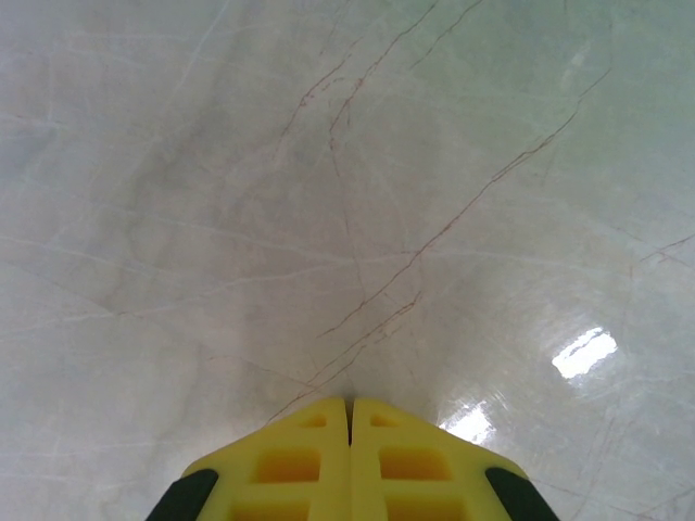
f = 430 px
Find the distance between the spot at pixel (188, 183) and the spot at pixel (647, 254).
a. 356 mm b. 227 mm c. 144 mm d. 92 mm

d. 92 mm

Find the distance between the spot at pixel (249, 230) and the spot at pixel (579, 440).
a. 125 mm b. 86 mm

b. 86 mm

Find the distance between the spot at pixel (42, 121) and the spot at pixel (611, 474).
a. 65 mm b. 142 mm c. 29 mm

b. 142 mm

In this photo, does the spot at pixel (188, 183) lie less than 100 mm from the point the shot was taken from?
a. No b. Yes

b. Yes

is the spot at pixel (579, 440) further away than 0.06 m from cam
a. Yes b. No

a. Yes

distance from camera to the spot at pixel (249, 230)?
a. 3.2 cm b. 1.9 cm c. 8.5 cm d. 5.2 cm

c. 8.5 cm

